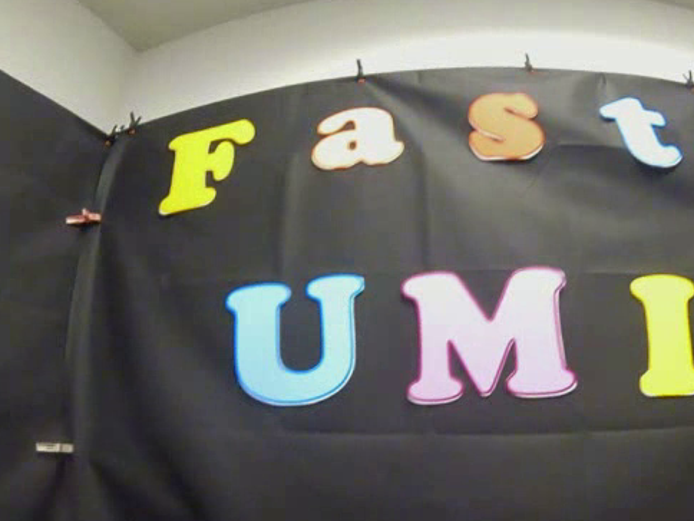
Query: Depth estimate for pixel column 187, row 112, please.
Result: 171.8 cm
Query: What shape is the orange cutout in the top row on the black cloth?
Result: A curvy letter S
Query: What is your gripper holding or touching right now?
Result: No gripper is in view, and nothing can be seen being held or touched.
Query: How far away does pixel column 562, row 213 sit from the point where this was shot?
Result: 109.8 cm
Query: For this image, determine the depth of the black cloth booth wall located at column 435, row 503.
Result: 82.2 cm
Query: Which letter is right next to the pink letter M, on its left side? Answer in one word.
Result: U
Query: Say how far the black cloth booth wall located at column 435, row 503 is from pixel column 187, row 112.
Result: 174.3 cm
